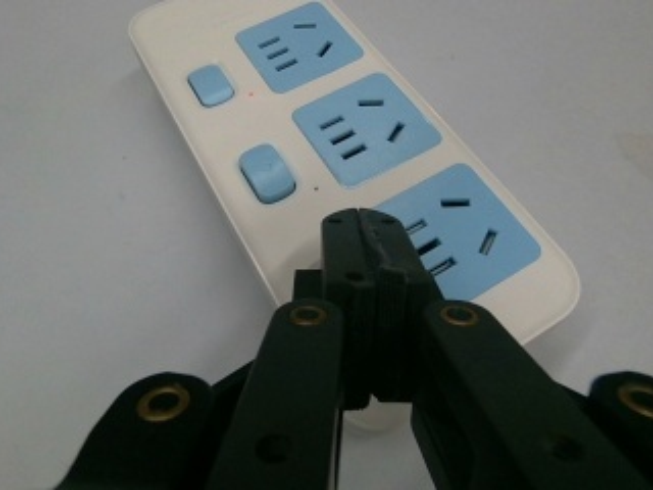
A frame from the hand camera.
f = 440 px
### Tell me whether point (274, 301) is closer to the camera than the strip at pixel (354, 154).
yes

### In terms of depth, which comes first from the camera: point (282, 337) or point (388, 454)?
point (282, 337)

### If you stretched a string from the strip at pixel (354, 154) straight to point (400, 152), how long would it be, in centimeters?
1.3 cm

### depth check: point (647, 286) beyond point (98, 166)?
no

